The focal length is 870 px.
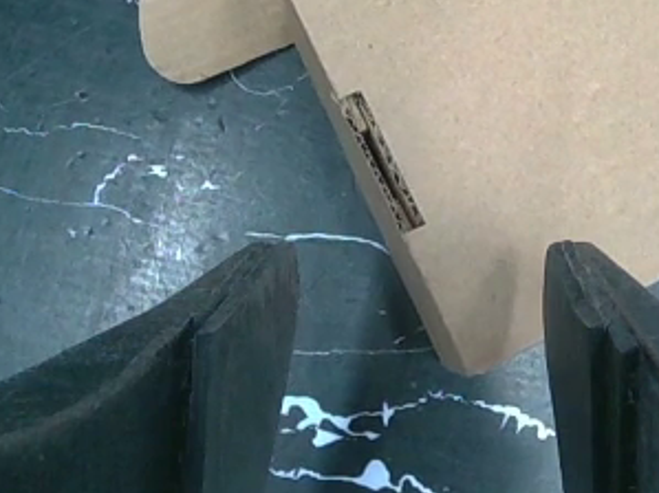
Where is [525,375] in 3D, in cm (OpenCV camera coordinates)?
(5.0, 3.3, 21.8)

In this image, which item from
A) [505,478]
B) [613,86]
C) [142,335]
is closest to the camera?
[142,335]

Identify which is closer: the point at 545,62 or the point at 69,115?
the point at 545,62

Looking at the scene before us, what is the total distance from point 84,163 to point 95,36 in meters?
0.03

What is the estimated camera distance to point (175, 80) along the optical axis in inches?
8.64

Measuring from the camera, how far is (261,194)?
22.6 cm

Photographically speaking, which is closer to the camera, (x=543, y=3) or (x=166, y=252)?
(x=543, y=3)

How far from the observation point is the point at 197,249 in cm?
22.6

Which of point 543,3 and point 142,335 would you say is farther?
point 543,3

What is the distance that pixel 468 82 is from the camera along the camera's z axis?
0.17 meters

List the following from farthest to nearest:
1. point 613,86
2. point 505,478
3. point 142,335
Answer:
point 505,478 > point 613,86 > point 142,335

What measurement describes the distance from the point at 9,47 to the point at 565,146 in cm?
14.7

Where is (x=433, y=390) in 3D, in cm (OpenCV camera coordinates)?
(2.6, 3.6, 22.0)

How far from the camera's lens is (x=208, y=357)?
0.11 metres

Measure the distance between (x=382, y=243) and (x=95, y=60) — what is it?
0.09m

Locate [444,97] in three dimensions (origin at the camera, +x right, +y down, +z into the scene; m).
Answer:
(0.023, -0.030, 0.172)

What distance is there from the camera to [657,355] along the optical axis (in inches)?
3.42

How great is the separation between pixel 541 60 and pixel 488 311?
0.171 ft

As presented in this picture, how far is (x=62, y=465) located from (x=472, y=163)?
11.3cm

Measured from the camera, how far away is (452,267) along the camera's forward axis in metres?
0.17

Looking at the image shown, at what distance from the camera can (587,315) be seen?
0.346 feet

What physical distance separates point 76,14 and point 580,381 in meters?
0.18

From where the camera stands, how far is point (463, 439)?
218 millimetres
